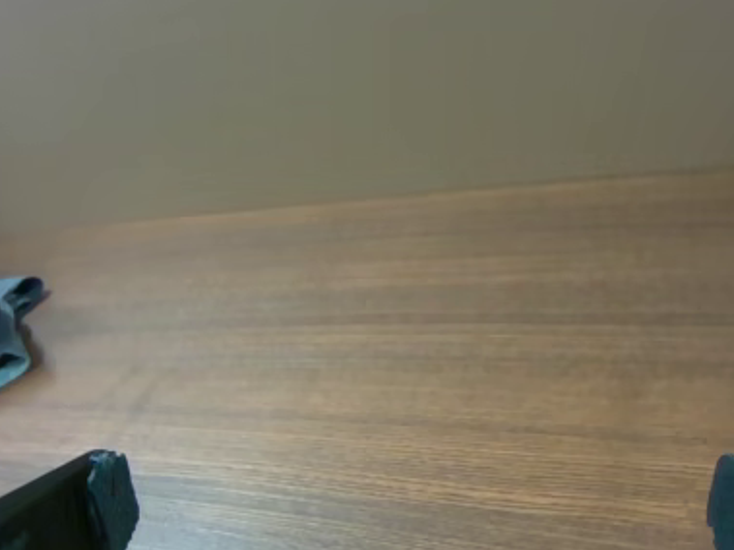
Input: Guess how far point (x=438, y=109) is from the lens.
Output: I'd estimate 59.9cm.
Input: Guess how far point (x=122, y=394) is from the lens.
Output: I'd estimate 48.8cm.
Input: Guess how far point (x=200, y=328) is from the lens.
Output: I'd estimate 54.1cm.
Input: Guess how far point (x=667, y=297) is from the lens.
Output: I'd estimate 40.5cm.
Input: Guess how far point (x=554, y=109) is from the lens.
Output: I'd estimate 55.9cm.
